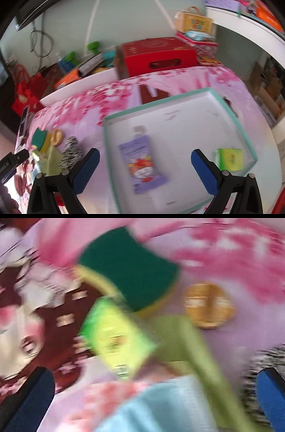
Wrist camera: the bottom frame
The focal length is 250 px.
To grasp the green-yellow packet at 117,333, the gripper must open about 6.7 cm.
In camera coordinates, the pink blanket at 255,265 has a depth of 29.8 cm.
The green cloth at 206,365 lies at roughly 19.4 cm from the camera.
